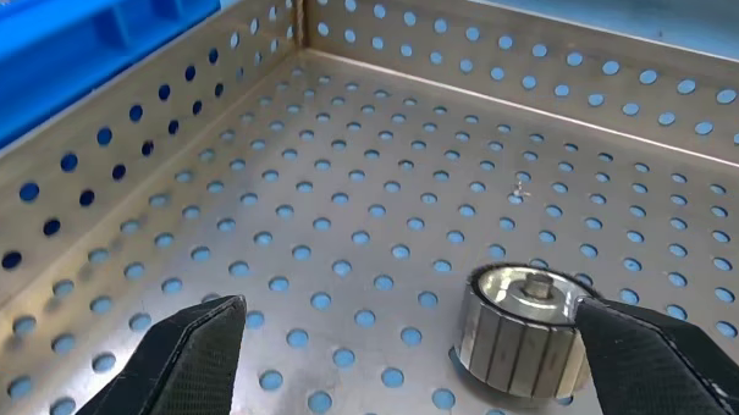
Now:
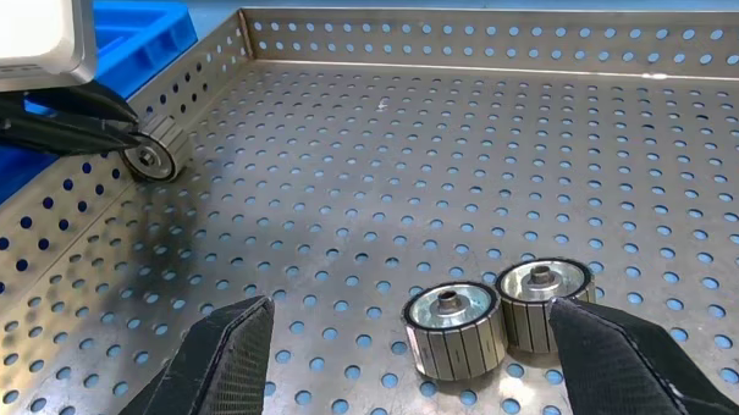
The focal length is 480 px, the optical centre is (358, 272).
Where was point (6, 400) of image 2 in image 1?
out of view
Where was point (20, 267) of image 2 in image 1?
out of view
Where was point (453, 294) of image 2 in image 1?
moved
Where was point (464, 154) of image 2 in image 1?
hidden
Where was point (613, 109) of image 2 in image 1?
out of view
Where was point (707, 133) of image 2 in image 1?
out of view
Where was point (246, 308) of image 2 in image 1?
on the gripper
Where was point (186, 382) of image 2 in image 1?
on the gripper
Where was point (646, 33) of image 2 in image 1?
out of view
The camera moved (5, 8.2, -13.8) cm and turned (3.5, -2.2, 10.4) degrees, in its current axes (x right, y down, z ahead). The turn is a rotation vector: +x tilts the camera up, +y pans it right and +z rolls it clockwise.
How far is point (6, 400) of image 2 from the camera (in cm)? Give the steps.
In image 1: out of view, so can't triangulate
Depth: about 20.3 cm
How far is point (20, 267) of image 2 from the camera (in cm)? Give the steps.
In image 1: out of view, so can't triangulate
Depth: about 24.1 cm
